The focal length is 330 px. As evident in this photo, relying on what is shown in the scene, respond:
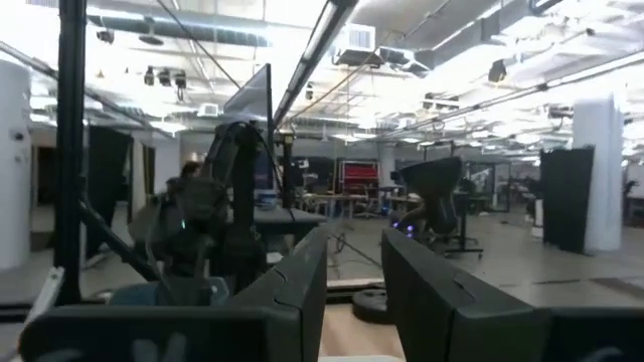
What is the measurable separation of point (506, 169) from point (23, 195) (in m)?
6.74

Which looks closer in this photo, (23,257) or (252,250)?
(252,250)

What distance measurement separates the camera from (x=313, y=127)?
5.38 meters

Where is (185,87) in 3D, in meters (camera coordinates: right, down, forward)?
(-2.062, -1.419, 4.858)

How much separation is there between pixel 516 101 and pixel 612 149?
4.989 feet

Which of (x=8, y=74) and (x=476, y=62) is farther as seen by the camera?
(x=476, y=62)

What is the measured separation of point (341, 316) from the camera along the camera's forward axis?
0.71m

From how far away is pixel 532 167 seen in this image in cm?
567.0

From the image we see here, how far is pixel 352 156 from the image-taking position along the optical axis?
5.52m

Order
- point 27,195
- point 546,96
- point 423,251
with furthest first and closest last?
1. point 546,96
2. point 27,195
3. point 423,251

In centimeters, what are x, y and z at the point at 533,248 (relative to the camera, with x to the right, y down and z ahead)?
(331.2, 104.4, 506.5)

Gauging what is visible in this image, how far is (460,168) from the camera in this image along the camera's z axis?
2.006 feet

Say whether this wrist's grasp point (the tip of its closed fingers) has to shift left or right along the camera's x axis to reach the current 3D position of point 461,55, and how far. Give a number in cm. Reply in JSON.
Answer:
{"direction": "right", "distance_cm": 187.6}

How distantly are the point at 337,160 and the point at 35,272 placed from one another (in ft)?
13.26

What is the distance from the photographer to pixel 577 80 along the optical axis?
470.4cm

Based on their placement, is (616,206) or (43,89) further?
(616,206)

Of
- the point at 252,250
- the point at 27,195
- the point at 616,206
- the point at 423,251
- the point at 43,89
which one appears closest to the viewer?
the point at 423,251

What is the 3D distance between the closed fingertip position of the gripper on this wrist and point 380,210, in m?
5.55

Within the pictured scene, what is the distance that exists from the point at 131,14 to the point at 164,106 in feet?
5.15

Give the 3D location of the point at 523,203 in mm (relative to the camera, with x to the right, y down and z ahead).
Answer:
(3501, 369, 5631)

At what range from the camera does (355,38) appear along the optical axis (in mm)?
4032

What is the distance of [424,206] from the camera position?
2.167 ft

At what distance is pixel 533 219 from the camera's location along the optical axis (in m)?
5.56

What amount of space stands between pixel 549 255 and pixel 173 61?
6017 millimetres

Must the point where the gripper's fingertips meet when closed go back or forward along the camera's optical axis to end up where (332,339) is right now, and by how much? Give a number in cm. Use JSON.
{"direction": "forward", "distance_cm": 49.4}

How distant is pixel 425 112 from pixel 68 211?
5.53 metres

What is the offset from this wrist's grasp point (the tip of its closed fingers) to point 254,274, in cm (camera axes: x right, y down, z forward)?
(-16.9, 19.3, 64.0)
